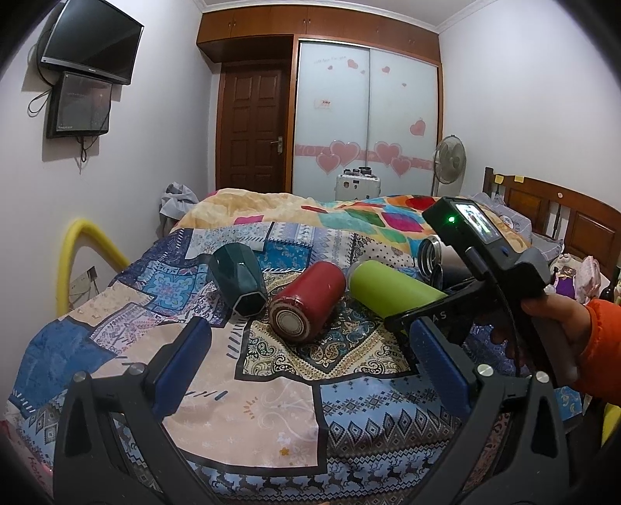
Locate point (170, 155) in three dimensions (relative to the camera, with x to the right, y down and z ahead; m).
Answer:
(-1.180, -0.793, 1.639)

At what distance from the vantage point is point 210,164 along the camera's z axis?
2590 mm

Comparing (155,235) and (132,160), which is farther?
(155,235)

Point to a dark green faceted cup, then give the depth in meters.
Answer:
(239, 284), 0.274 meters

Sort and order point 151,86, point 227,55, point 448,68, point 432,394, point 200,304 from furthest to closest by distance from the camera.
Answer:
point 227,55, point 448,68, point 151,86, point 200,304, point 432,394

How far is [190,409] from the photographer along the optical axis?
141mm

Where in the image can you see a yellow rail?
[64,264]

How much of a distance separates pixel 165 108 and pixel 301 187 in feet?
4.732

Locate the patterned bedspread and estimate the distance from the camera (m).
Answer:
(272, 389), 0.180 m

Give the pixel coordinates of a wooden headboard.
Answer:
[563,210]

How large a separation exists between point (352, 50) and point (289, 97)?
2.722 feet

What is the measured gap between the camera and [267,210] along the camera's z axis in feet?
2.617

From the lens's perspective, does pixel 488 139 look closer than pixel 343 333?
No

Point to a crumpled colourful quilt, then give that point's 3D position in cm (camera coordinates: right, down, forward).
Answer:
[349, 214], at (13.1, -12.3, 79.6)

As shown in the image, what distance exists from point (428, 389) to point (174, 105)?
2.320 metres

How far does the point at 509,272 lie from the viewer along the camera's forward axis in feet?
0.397

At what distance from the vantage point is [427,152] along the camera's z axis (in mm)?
2075

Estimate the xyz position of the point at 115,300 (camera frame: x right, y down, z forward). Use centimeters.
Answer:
(-42.9, 10.9, 38.5)

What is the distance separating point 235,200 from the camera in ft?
2.786

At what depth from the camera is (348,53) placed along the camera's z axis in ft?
5.578

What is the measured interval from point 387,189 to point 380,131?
573mm

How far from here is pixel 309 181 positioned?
7.153 ft

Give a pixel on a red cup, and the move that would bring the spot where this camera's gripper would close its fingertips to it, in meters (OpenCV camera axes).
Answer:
[307, 307], offset (-0.004, 0.021, 0.098)
